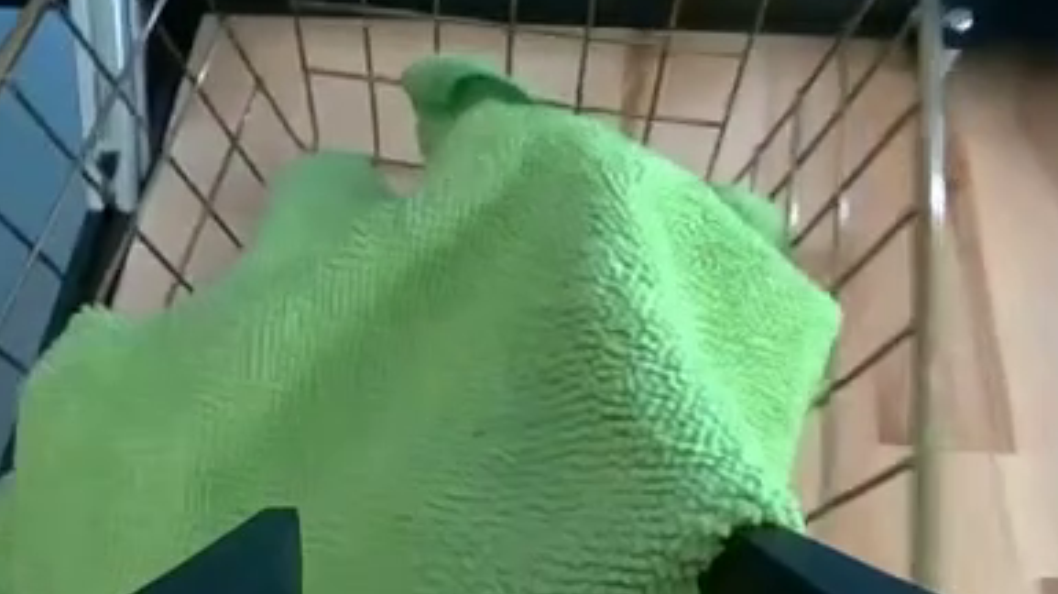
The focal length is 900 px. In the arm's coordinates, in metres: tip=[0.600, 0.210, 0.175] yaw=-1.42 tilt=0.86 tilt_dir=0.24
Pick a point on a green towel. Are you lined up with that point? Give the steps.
Green towel: at (482, 402)
Where the gripper would land if lowered vertically: (516, 563)
Error right in the picture ~ -0.004 m
Error up in the picture ~ 0.027 m
Picture right, in the arm's axes = (cos(yaw), sin(yaw)) = (cos(-1.42), sin(-1.42)) = (0.150, -0.989)
Picture up, in the arm's axes = (-sin(yaw), cos(yaw)) = (0.989, 0.150)
Move = error right * picture right + error up * picture up = -0.004 * (0.150, -0.989) + 0.027 * (0.989, 0.150) = (0.026, 0.008) m
New position = tip + move = (0.600, 0.210) + (0.026, 0.008) = (0.626, 0.218) m
Distance to move = sqrt(0.026**2 + 0.008**2) = 0.027 m
Lined up (within 0.02 m)? 0.027 >= 0.02, so no
